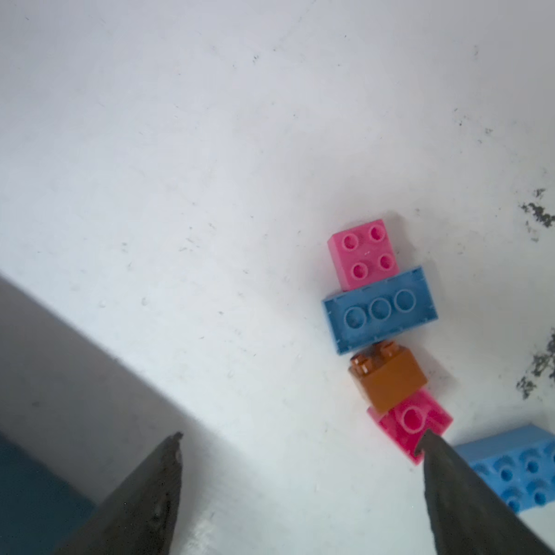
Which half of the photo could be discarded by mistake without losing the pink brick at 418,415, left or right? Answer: left
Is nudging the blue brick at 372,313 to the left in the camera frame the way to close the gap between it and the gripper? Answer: yes
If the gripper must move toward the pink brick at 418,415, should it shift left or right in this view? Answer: right
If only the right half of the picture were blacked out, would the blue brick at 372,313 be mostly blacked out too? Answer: yes
